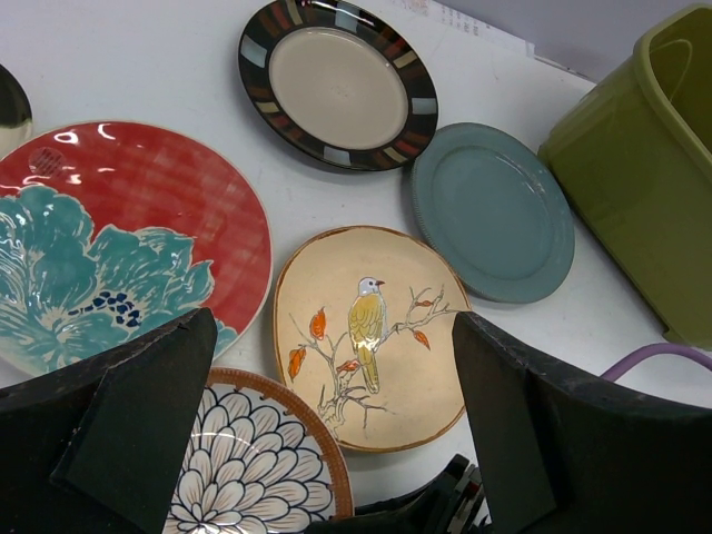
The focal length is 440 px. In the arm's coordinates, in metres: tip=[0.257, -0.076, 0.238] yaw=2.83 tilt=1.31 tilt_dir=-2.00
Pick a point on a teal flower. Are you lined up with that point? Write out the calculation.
Teal flower: pixel (80, 295)
Spot straight below the gripper: (235, 391)
Offset right in the picture ≈ -0.115 m
Offset up in the picture ≈ 0.063 m
Picture right, in the arm's axes = (cos(yaw), sin(yaw)) = (cos(2.83), sin(2.83)) = (-0.952, 0.307)
Picture up, in the arm's axes = (-sin(yaw), cos(yaw)) = (-0.307, -0.952)
Move = offset right × picture right + offset up × picture up = -0.115 × (-0.952, 0.307) + 0.063 × (-0.307, -0.952) = (0.090, -0.095) m
New position = tip + move = (0.257, -0.076) + (0.090, -0.095) = (0.347, -0.171) m
Length of the move = √(0.090² + (-0.095)²) = 0.131 m
Lined up (within 0.02 m)? 0.131 ≥ 0.02, so no
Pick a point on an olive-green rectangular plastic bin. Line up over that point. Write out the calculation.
Olive-green rectangular plastic bin: pixel (629, 156)
Spot straight below the gripper: (235, 391)
Offset right in the picture ≈ 0.362 m
Offset up in the picture ≈ 0.244 m
Picture right, in the arm's axes = (cos(yaw), sin(yaw)) = (cos(2.83), sin(2.83)) = (-0.952, 0.307)
Picture up, in the arm's axes = (-sin(yaw), cos(yaw)) = (-0.307, -0.952)
Move = offset right × picture right + offset up × picture up = 0.362 × (-0.952, 0.307) + 0.244 × (-0.307, -0.952) = (-0.420, -0.121) m
New position = tip + move = (0.257, -0.076) + (-0.420, -0.121) = (-0.163, -0.197) m
Length of the move = √((-0.420)² + (-0.121)²) = 0.437 m
Lined up before the move (within 0.02 m)? 0.437 ≥ 0.02, so no
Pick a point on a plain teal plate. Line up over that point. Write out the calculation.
Plain teal plate: pixel (493, 211)
Spot straight below the gripper: (235, 391)
Offset right in the picture ≈ 0.268 m
Offset up in the picture ≈ 0.212 m
Picture right, in the arm's axes = (cos(yaw), sin(yaw)) = (cos(2.83), sin(2.83)) = (-0.952, 0.307)
Picture up, in the arm's axes = (-sin(yaw), cos(yaw)) = (-0.307, -0.952)
Move = offset right × picture right + offset up × picture up = 0.268 × (-0.952, 0.307) + 0.212 × (-0.307, -0.952) = (-0.320, -0.120) m
New position = tip + move = (0.257, -0.076) + (-0.320, -0.120) = (-0.063, -0.196) m
Length of the move = √((-0.320)² + (-0.120)²) = 0.342 m
Lined up before the move (within 0.02 m)? 0.342 ≥ 0.02, so no
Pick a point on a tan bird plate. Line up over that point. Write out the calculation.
Tan bird plate: pixel (367, 300)
Spot straight below the gripper: (235, 391)
Offset right in the picture ≈ 0.112 m
Offset up in the picture ≈ 0.087 m
Picture right, in the arm's axes = (cos(yaw), sin(yaw)) = (cos(2.83), sin(2.83)) = (-0.952, 0.307)
Picture up, in the arm's axes = (-sin(yaw), cos(yaw)) = (-0.307, -0.952)
Move = offset right × picture right + offset up × picture up = 0.112 × (-0.952, 0.307) + 0.087 × (-0.307, -0.952) = (-0.133, -0.048) m
New position = tip + move = (0.257, -0.076) + (-0.133, -0.048) = (0.124, -0.124) m
Length of the move = √((-0.133)² + (-0.048)²) = 0.141 m
Lined up before the move (within 0.02 m)? 0.141 ≥ 0.02, so no
